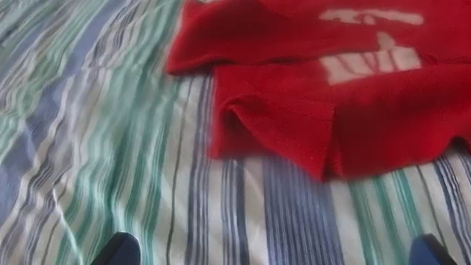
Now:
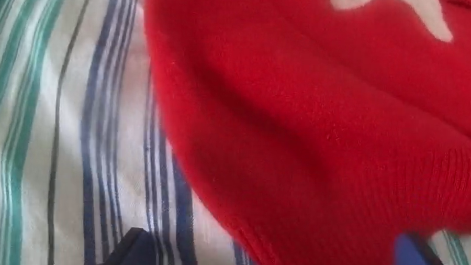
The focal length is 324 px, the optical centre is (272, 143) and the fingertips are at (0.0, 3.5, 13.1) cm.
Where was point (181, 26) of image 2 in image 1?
[238, 151]
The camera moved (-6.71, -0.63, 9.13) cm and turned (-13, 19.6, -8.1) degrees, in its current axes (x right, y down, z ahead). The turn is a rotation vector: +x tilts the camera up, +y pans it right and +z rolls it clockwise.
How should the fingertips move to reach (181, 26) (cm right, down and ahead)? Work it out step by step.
In image 1: (238, 151)
Lens distortion: too large to triangulate
Estimated depth ≈ 13.9 cm
Right of the camera ≈ -4.2 cm
Down from the camera ≈ -5.4 cm
From the fingertips = (right, down, depth) − fingertips = (-4.2, -5.4, 13.9) − (0.0, 3.5, 13.1) = (-4.2, -8.9, 0.8) cm
Would the fingertips close on that exact spot? no
